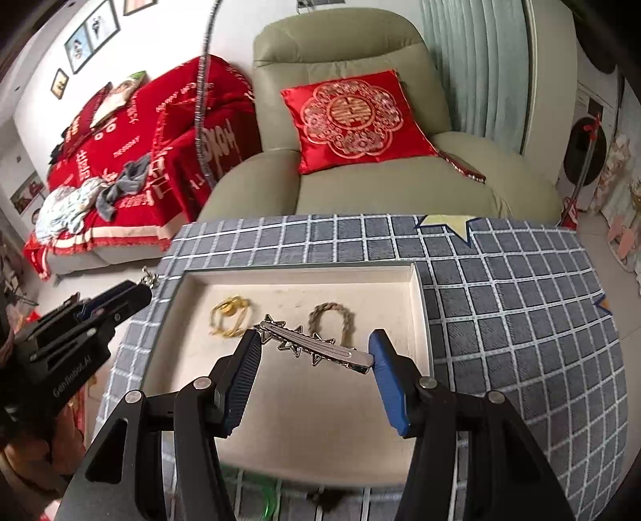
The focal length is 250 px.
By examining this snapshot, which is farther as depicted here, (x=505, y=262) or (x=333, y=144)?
(x=333, y=144)

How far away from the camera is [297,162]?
74.1cm

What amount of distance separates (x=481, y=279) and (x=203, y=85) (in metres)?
0.706

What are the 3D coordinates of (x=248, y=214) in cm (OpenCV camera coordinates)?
(-13.9, -12.5, 50.1)

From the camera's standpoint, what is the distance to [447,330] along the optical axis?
0.222 meters

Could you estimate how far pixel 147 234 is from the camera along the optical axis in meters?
0.856

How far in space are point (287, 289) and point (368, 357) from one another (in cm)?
18.7

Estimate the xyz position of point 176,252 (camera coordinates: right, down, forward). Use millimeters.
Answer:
(-240, -37, 384)

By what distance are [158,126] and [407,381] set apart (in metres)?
1.068

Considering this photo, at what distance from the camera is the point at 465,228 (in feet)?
0.985

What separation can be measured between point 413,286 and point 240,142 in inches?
42.58

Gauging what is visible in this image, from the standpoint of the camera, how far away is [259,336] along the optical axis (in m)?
0.113

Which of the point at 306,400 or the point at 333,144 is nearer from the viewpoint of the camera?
the point at 306,400

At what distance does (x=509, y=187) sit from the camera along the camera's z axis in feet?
1.433

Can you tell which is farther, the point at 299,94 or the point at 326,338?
the point at 299,94

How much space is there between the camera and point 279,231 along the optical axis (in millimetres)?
363

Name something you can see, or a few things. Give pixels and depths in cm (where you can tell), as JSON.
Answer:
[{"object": "grey checked tablecloth", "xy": [501, 289], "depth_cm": 23.3}, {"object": "green bangle", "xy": [267, 507]}, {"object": "gold bracelet", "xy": [230, 317]}, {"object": "silver star hair clip", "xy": [313, 346], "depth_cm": 11.9}, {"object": "brown beaded bracelet", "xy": [331, 317]}]

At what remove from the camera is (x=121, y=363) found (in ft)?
0.856
